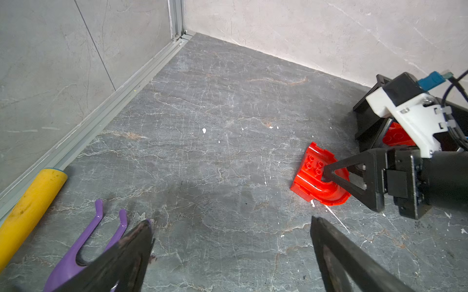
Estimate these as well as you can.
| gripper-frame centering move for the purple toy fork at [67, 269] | 0.161m to the left, then 0.091m down |
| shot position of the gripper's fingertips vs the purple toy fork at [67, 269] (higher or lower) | higher |
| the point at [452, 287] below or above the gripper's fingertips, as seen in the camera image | below |
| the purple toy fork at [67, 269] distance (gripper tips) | 0.188m |
